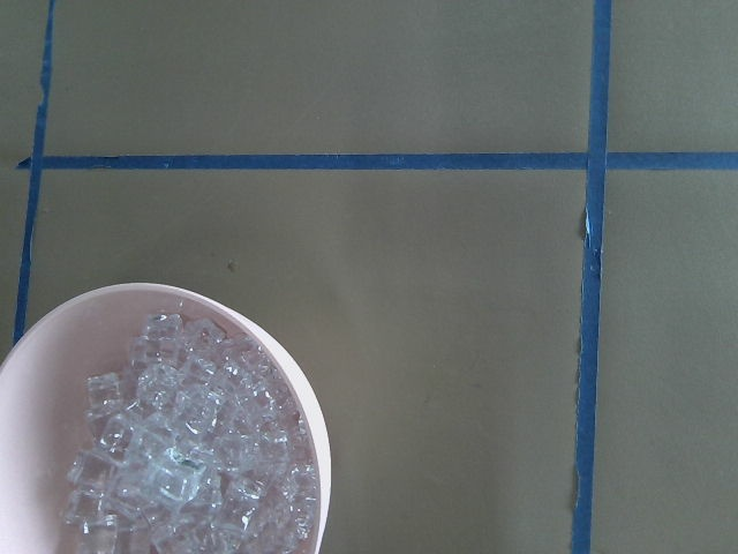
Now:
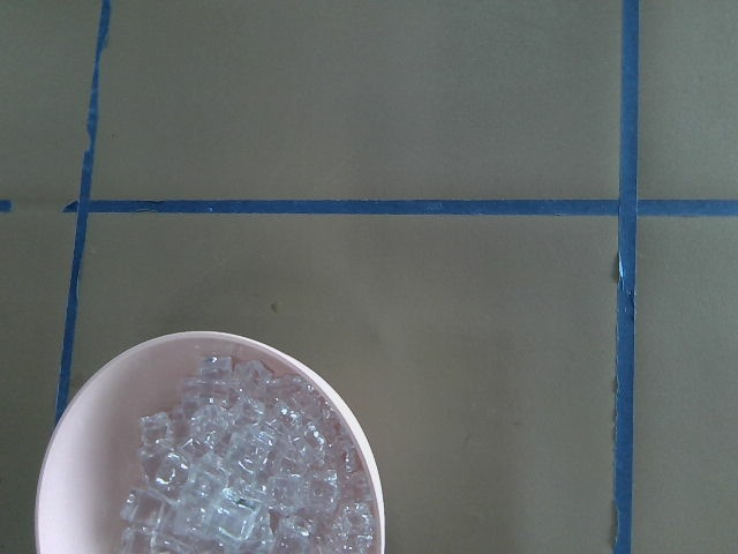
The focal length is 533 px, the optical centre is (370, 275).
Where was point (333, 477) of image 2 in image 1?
[283, 438]
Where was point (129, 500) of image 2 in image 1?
[76, 462]
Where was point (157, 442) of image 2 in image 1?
[105, 403]
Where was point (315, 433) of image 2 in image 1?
[265, 393]
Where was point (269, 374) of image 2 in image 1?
[221, 333]
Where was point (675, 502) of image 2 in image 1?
[637, 467]
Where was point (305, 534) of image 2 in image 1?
[255, 498]
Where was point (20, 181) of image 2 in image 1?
out of view
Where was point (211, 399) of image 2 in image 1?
[160, 359]
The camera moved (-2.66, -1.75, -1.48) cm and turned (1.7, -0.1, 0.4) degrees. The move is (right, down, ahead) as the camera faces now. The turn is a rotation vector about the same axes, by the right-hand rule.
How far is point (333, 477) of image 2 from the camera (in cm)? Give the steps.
In image 1: (283, 438)
Lens distortion: small
Corrected for the turn = (283, 438) rotated by (-1.7, 0.1, -0.4) degrees = (284, 456)
Parallax in x = 284 - 333 = -49 px
Pixels from centre = 284 - 370 = -86 px
Depth = (focal length * move right - pixels from centre * move ahead) / parallax = (533 * (-2.66) - (-86) * (-1.48)) / (-49) = (-1417.78 - 127.28) / (-49) = -1545.06 / (-49) = 31.5 cm
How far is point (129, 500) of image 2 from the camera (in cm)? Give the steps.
In image 1: (76, 462)
Lens distortion: small
Corrected for the turn = (76, 462) rotated by (-1.7, 0.1, -0.4) degrees = (75, 482)
Parallax in x = 75 - 129 = -54 px
Pixels from centre = 75 - 370 = -295 px
Depth = (focal length * move right - pixels from centre * move ahead) / parallax = (533 * (-2.66) - (-295) * (-1.48)) / (-54) = (-1417.78 - 436.6) / (-54) = -1854.38 / (-54) = 34.3 cm
